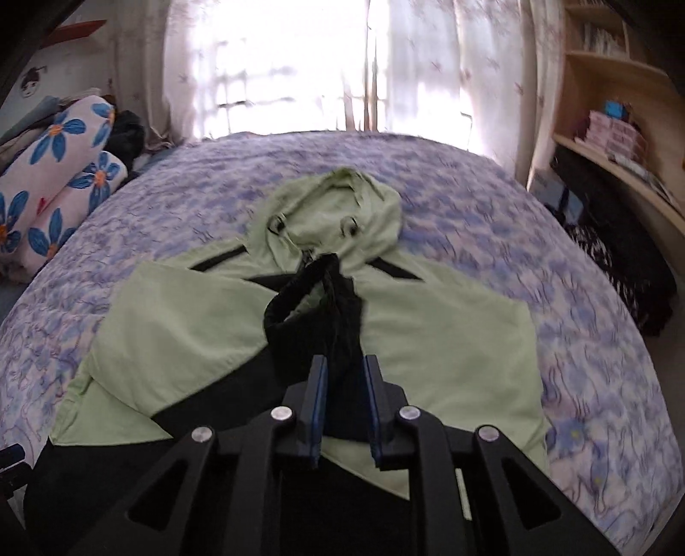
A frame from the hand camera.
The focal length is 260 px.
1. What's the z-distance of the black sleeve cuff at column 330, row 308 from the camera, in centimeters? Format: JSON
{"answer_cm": 27.7}
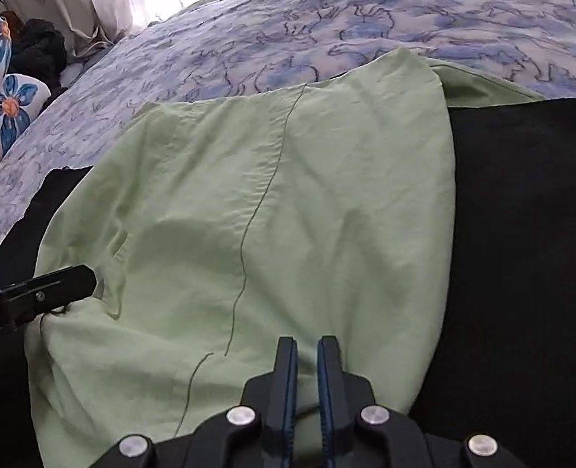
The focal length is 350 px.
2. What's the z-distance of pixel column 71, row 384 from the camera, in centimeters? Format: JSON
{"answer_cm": 11.6}
